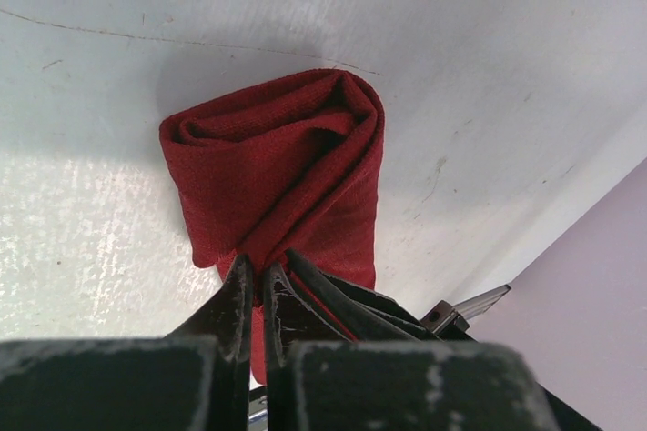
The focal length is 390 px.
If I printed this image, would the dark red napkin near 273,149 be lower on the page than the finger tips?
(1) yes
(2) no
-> (2)
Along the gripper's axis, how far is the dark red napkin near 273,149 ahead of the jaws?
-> 23 mm
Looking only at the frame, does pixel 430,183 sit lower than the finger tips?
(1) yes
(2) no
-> (2)
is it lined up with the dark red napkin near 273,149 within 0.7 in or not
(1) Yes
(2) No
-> (2)
